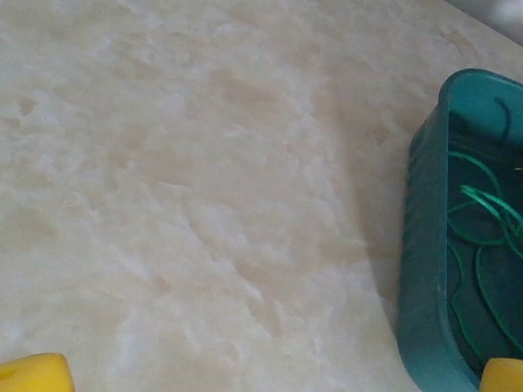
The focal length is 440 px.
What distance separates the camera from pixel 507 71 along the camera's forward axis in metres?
0.452

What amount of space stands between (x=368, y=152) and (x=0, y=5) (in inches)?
11.34

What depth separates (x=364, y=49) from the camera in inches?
16.00

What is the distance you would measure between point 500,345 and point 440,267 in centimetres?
11.0

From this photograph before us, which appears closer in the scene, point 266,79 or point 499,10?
point 266,79

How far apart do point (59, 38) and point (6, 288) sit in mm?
184

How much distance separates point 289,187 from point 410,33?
24.0 centimetres

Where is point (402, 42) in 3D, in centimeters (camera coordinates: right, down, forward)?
(13.7, -14.9, 42.8)

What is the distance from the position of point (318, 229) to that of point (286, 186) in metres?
0.038

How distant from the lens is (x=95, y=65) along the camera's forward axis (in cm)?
31.7

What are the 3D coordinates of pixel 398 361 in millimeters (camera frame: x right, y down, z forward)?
(86, 103, 266)

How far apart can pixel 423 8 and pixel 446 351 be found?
386mm

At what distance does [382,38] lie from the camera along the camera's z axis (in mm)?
422

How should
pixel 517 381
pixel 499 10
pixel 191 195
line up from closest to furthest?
pixel 517 381 → pixel 191 195 → pixel 499 10

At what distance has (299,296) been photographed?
0.888ft

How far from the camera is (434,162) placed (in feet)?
0.900

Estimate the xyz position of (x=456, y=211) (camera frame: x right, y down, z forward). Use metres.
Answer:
(0.150, 0.013, 0.335)

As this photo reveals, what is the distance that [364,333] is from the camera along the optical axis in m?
0.270

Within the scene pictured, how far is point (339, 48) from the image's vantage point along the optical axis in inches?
15.68

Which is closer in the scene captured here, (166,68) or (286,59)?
(166,68)

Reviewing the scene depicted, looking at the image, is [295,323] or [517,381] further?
[295,323]

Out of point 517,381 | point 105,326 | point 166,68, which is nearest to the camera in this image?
point 517,381

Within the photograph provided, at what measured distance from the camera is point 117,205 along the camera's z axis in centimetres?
27.0
